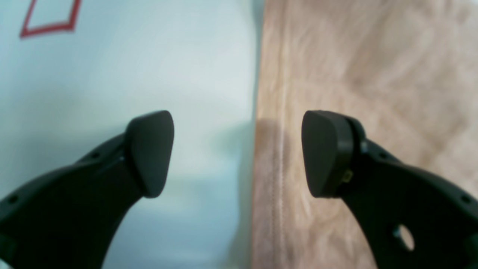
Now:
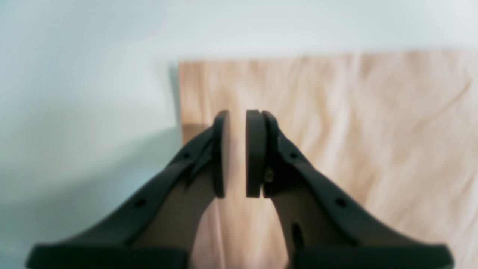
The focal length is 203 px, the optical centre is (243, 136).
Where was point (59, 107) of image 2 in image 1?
[230, 9]
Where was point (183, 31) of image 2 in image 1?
out of view
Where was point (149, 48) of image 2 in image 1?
out of view
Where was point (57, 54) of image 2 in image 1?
out of view
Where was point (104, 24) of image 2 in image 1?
out of view
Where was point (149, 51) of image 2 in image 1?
out of view
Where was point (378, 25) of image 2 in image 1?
out of view
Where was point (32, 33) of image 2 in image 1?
out of view
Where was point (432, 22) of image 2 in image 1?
out of view
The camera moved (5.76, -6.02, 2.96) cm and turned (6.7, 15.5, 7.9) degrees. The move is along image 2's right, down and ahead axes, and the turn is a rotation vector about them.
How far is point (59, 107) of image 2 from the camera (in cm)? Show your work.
In image 1: (230, 9)
Lens distortion: small
With the camera's turn undone = (230, 9) rotated by (-6.7, -15.5, -7.9) degrees = (159, 40)
Parallax in x = 159 − 59 = 100 px
Pixels from centre = 159 − 243 = -84 px
Depth = (focal length × move right − pixels from centre × move ahead) / parallax = (203 × 5.76 − (-84) × 2.96) / 100 = (1169.28 − (-248.64)) / 100 = 1417.92 / 100 = 14.2 cm
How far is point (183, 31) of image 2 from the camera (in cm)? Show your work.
In image 1: out of view, so can't triangulate
Depth ≈ 16.0 cm
